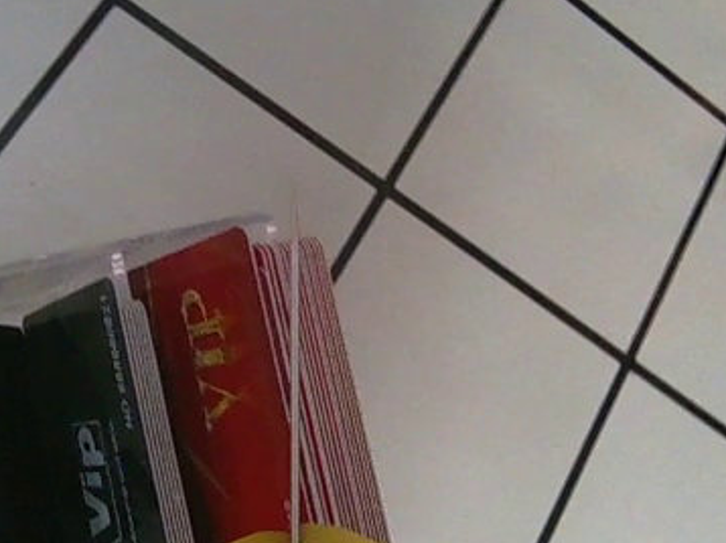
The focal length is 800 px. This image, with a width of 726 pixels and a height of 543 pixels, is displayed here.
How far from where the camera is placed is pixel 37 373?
17.9 cm

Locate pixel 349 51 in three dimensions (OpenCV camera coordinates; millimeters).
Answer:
(-5, -69, 254)

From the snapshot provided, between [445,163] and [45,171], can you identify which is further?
[445,163]

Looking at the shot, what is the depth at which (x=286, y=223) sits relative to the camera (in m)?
0.24

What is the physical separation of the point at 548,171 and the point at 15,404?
18.4 centimetres

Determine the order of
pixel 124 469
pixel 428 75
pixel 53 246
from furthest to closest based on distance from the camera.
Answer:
1. pixel 428 75
2. pixel 53 246
3. pixel 124 469

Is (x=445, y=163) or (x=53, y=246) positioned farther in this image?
(x=445, y=163)

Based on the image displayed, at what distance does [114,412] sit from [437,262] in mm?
125

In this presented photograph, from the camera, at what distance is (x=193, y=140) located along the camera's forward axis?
0.23 m

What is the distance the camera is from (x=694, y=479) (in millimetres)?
277

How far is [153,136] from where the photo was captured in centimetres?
22.7

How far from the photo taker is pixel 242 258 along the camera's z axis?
0.15 m

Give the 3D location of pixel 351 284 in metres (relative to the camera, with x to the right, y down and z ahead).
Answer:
(-0.004, 0.004, 0.243)

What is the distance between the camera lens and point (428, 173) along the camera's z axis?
10.15 inches

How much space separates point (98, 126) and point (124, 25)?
3.2 cm

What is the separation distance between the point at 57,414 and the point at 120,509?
1.16 inches

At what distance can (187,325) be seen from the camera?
0.515 feet

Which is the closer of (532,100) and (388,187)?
(388,187)

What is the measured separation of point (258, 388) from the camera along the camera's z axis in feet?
0.50

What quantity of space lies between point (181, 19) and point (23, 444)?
0.438ft

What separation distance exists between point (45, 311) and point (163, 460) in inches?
1.89

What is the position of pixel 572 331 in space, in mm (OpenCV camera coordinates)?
(67, 19, 268)

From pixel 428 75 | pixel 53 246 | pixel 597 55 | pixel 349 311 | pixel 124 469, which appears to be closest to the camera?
pixel 124 469
